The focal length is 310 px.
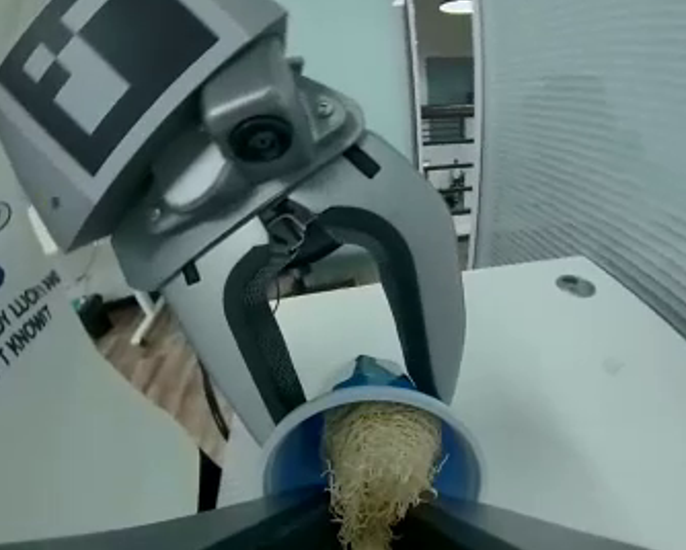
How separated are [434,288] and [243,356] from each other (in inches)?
3.26

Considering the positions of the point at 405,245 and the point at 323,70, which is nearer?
the point at 405,245

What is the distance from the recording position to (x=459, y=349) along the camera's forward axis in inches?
4.77

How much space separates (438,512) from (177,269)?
125 mm

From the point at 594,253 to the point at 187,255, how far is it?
68.0 centimetres

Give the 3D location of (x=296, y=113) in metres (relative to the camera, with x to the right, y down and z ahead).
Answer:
(-0.016, -0.055, 0.102)

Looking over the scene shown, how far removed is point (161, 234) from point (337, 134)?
82mm

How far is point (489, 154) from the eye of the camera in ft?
2.871

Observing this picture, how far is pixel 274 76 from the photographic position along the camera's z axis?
0.302 ft

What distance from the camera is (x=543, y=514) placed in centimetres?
16.8

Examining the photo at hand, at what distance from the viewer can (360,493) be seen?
63 mm

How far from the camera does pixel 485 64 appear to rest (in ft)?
2.541

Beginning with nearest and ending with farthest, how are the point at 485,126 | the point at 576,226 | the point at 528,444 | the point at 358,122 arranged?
the point at 358,122, the point at 528,444, the point at 576,226, the point at 485,126

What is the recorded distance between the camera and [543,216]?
2.181 feet

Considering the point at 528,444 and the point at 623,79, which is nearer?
the point at 528,444

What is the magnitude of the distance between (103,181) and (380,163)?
10.1 centimetres

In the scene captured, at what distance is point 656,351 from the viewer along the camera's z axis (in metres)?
0.267

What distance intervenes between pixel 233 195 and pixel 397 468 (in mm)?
110

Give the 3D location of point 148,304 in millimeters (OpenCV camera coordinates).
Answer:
(-1281, 161, 1896)

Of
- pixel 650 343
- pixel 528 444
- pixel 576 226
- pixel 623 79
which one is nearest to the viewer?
pixel 528 444

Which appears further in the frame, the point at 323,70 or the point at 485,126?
the point at 323,70

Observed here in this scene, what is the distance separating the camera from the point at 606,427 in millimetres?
211

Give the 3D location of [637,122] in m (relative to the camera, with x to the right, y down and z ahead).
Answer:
(0.456, -0.269, 0.357)
